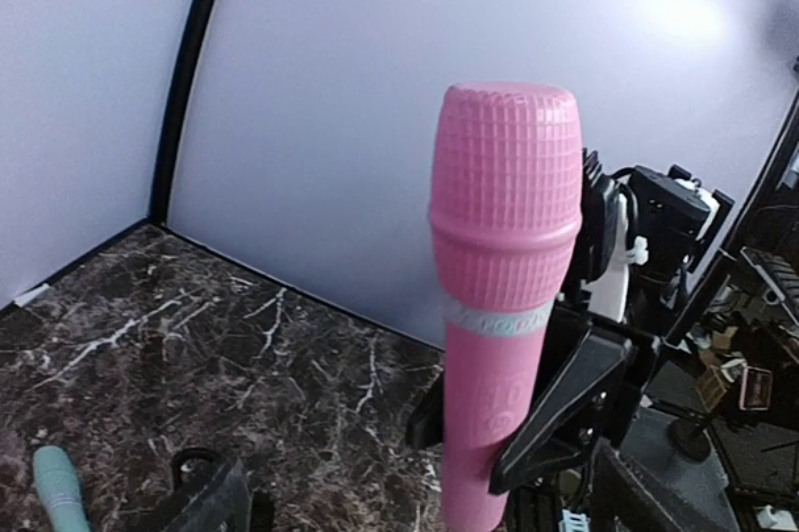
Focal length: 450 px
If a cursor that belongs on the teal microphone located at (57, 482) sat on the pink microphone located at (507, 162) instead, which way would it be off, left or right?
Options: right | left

right

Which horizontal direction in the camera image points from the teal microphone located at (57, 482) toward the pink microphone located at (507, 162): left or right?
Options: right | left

right

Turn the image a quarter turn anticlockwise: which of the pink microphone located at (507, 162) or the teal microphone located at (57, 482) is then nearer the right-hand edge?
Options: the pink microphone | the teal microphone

the teal microphone

